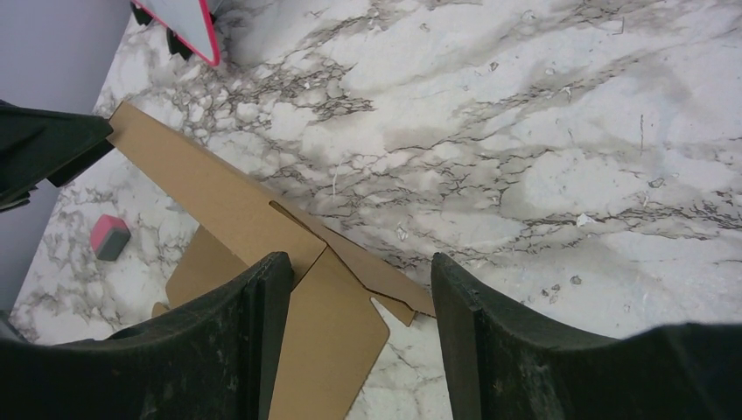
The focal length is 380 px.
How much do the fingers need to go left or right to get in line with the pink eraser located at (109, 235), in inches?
Approximately 12.3 inches left.
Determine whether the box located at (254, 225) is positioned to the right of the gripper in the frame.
no
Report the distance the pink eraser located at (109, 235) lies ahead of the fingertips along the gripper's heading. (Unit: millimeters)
190 millimeters in the pointing direction.
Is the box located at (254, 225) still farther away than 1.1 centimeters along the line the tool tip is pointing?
yes
